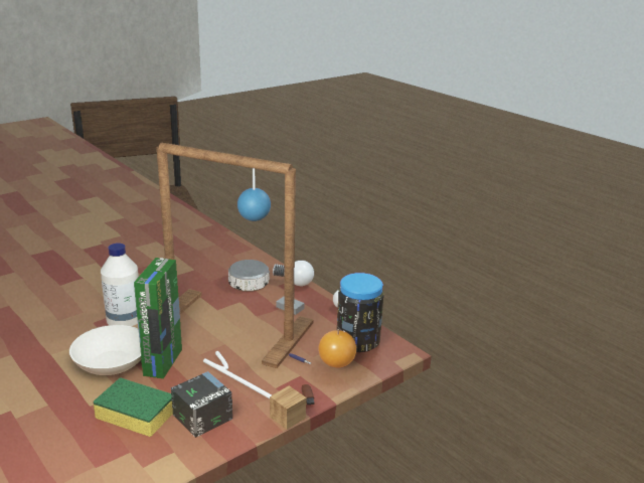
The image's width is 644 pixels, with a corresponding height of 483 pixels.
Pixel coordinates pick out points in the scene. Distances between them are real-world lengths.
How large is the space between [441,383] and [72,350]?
1687 millimetres

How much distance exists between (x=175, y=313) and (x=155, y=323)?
73 millimetres

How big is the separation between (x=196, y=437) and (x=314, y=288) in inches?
19.50

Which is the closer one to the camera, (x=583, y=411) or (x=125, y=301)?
(x=125, y=301)

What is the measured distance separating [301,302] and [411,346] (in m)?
0.24

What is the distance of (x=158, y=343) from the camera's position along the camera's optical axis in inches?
45.40

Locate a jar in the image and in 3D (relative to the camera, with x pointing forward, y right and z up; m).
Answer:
[361,309], at (1.225, 0.069, -0.118)

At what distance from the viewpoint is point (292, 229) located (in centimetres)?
118.2

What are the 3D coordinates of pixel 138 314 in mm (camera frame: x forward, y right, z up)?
(1135, -297, -118)

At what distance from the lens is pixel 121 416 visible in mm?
1061

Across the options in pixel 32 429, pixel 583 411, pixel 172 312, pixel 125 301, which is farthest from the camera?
pixel 583 411

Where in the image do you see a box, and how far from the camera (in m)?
(158, 317), 1.130 m

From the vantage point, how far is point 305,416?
1.10 m

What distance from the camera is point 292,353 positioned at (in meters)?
1.26

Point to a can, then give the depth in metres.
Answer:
(249,275), 1.448 metres

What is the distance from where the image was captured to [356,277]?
1.26 m

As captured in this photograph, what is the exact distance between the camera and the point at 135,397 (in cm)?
108.5

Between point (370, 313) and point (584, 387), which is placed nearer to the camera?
point (370, 313)

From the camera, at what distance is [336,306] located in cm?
139.5

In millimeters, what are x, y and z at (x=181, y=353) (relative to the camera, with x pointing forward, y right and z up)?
(1252, -250, -200)
